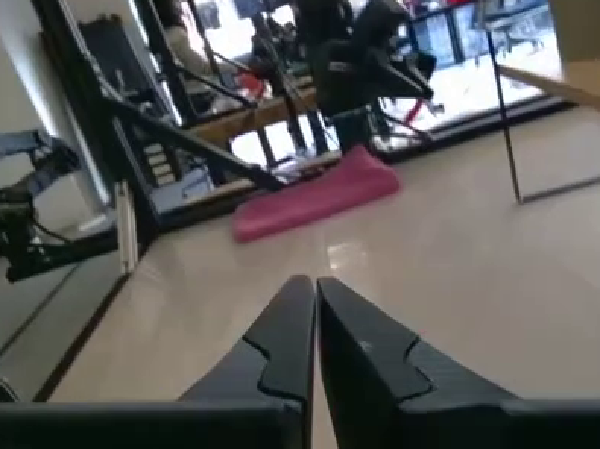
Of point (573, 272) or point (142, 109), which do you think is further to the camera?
point (142, 109)

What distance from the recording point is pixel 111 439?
1.33 inches

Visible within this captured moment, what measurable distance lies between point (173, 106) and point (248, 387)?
2.008 metres

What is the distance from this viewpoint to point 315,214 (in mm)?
657

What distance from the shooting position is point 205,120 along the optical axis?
1.850 m

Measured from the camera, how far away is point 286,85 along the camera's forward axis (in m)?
1.762

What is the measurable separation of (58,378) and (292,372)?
514 millimetres

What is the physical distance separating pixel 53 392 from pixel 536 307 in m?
0.440

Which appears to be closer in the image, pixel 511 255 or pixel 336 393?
pixel 336 393

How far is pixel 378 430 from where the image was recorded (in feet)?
0.224

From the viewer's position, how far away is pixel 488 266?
0.444 metres

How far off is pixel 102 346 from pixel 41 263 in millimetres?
392

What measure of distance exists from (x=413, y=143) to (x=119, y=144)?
45.2 centimetres

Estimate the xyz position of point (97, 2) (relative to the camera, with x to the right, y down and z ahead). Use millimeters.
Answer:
(-1695, -1865, 4015)

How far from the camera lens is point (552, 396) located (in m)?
0.300

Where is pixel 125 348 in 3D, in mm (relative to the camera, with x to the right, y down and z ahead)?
(-181, 128, 506)

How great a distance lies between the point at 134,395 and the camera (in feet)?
1.396

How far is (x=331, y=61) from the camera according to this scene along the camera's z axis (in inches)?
23.69

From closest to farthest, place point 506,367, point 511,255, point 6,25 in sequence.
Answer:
1. point 506,367
2. point 511,255
3. point 6,25

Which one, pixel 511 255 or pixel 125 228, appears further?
pixel 125 228

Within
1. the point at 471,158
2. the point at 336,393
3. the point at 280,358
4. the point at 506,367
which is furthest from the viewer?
the point at 471,158

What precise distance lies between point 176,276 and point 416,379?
0.595 m

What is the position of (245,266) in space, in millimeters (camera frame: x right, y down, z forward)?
(-67, 50, 596)
